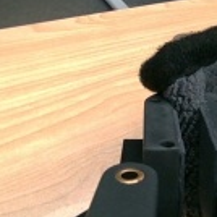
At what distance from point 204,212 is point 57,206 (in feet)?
0.51

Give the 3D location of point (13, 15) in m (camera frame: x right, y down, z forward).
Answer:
(-0.367, -0.367, 1.427)

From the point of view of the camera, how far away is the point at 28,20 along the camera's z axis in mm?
1423

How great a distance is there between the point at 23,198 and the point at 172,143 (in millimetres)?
168

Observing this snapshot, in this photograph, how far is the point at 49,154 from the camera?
250 mm

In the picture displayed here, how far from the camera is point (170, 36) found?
1.246 ft

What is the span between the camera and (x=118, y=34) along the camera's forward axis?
0.36 m

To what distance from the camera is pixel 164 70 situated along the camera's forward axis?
0.350 feet

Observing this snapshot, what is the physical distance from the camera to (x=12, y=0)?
149.1 centimetres

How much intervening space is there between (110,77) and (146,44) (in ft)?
0.23

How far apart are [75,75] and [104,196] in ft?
0.83

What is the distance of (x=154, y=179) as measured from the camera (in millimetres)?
69

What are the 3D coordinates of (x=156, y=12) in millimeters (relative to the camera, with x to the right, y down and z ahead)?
(57, -114, 410)

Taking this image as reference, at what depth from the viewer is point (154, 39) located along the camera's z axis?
37.1 centimetres

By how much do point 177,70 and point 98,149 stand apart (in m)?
0.16

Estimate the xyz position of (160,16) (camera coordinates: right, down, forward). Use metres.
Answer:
(0.062, -0.107, 0.405)

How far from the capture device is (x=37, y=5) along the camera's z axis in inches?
59.10
